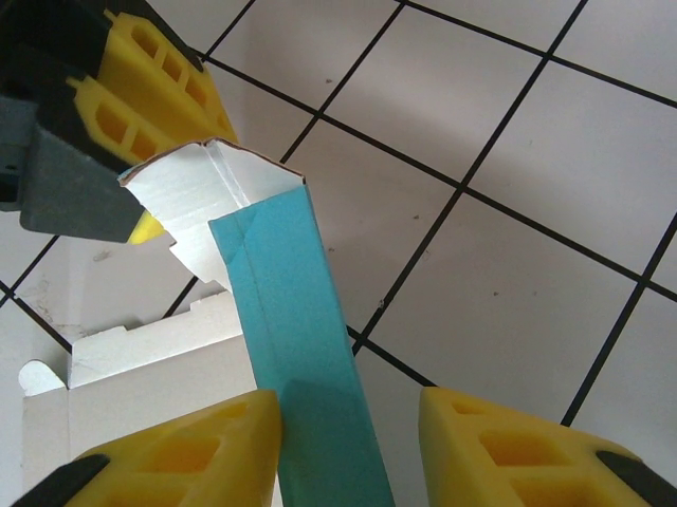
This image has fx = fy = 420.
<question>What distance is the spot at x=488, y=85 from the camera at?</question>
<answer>approx. 24.7cm</answer>
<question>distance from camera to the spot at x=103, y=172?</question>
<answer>approx. 12.0cm</answer>
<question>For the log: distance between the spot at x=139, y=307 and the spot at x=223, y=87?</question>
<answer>approx. 15.4cm</answer>
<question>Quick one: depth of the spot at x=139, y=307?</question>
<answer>approx. 24.2cm</answer>
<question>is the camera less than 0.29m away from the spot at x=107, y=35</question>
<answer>yes</answer>
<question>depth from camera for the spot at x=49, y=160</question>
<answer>approx. 11.5cm</answer>
